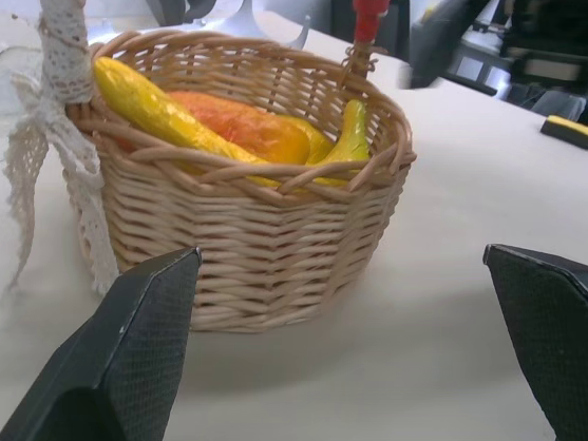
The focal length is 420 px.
If you stretched a string from the spot at pixel (243, 179) straight to the mango at (253, 129), how long would it be, in cm?

approx. 8.0 cm

Which sits further from the lens, the spot at pixel (252, 74) or the mango at (253, 129)?

the spot at pixel (252, 74)

how far behind the spot at pixel (135, 367), depth-wise, is the banana at (158, 108), in cm?

approx. 12.9 cm

Which is farther out, the spot at pixel (449, 7) or the spot at pixel (183, 176)?

the spot at pixel (449, 7)

What's the distance to the basket at (264, 250) from the camera position, in cm?

approx. 19.4 cm

40 cm — is the spot at pixel (211, 304) closer than that to the camera? Write 1 for yes and 0 for no.

1

Depth of the spot at pixel (243, 179) from the viewer, in cm?

approx. 17.1 cm

